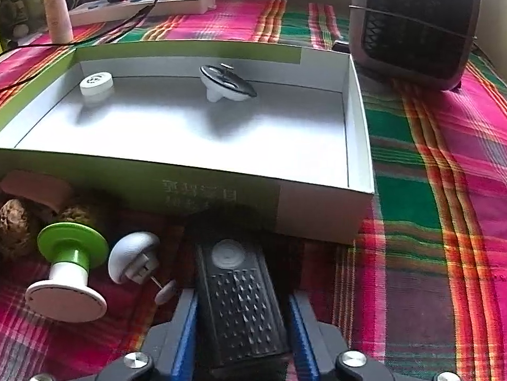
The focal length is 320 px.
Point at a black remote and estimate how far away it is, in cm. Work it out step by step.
Pixel: (241, 318)
Edge pixels: (198, 302), (271, 283)
Size in pixels = sqrt((271 - 198)^2 + (302 - 283)^2) = 75 px
True size ≈ 2.6 cm
Distance = focal length * true size / size in pixels = 320 * 2.6 / 75 = 11.1 cm
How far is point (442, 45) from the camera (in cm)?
20.6
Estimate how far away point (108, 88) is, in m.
0.222
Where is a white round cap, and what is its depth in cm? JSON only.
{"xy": [99, 85], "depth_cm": 21.4}
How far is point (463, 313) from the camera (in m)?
0.119
